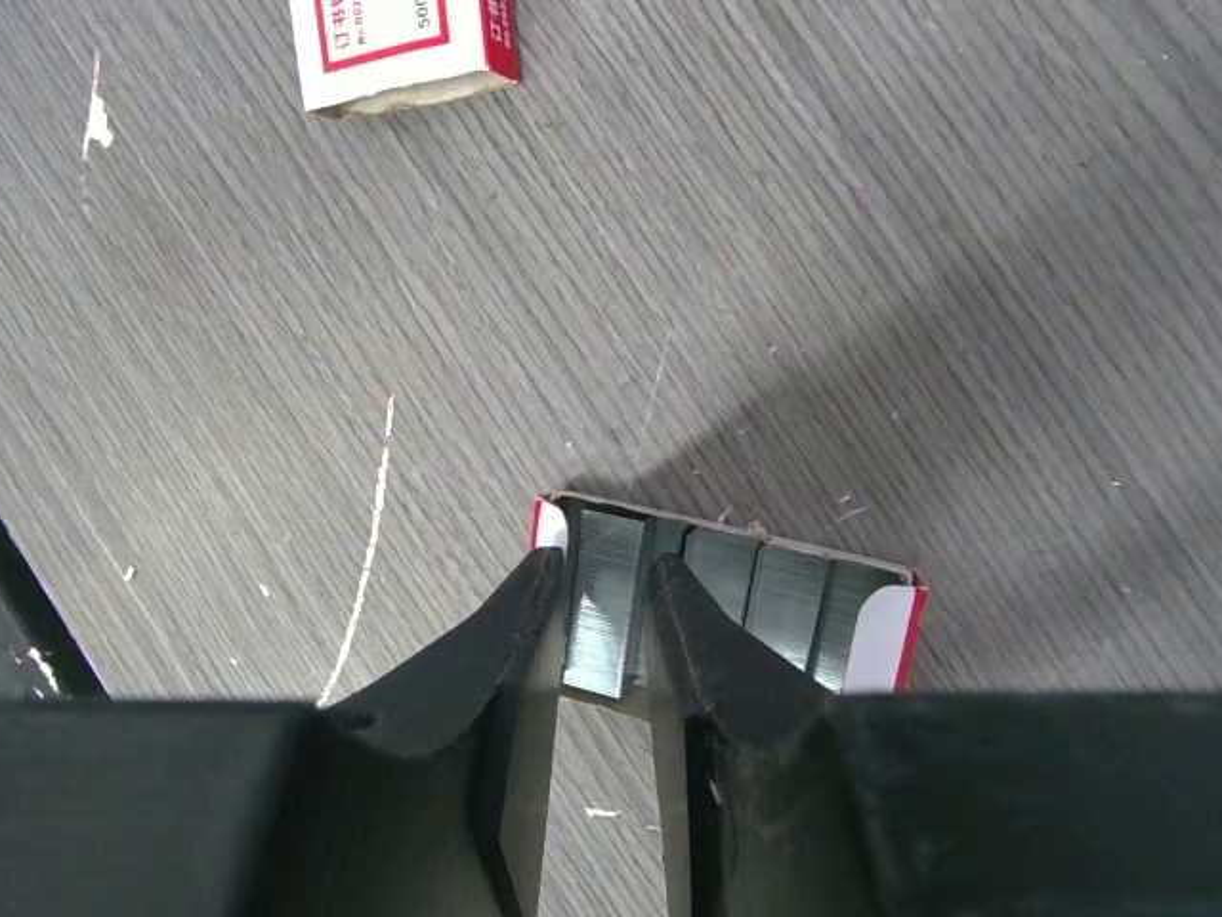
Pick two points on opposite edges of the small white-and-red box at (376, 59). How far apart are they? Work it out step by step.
Physical size ≈ 4.1 cm
Edges: (298, 59), (516, 59)
Size in the image = 516 − 298 = 218 px
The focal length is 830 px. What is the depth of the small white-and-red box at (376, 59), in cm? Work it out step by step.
Depth = focal length × physical size ÷ size in the image = 830 × 4.1 ÷ 218 = 15.6 cm
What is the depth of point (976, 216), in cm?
13.1
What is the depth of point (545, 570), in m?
0.131
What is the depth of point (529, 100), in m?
0.152
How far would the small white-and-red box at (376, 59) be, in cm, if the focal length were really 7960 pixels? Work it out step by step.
Depth = focal length × physical size ÷ size in the image = 7960 × 4.1 ÷ 218 = 149.7 cm
